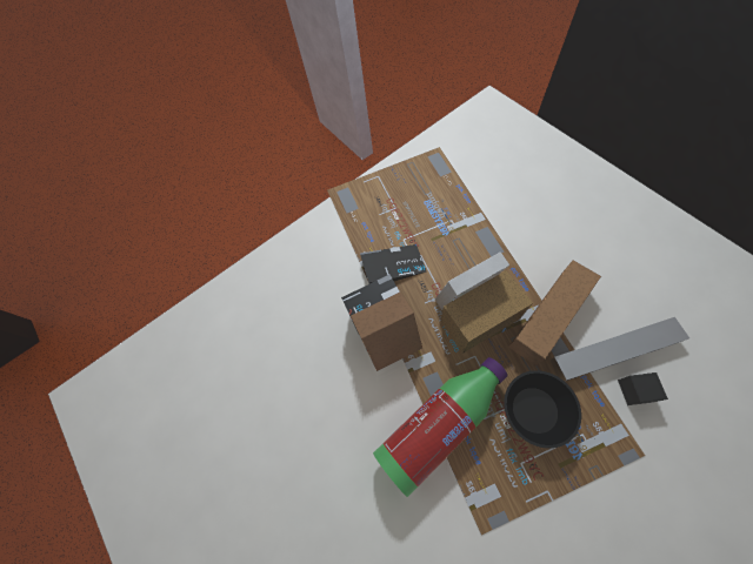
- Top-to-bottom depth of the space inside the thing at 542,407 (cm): 3
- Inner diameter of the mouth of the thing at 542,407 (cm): 8
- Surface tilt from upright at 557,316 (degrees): 90
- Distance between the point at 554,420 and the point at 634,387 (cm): 10
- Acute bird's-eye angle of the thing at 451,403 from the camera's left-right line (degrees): 41
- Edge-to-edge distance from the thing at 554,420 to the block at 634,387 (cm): 7
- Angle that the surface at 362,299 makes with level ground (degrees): 0
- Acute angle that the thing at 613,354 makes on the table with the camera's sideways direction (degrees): 17
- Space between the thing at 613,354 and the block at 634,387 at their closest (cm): 2
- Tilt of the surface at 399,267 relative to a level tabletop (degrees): 14
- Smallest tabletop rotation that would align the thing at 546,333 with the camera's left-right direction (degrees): 50
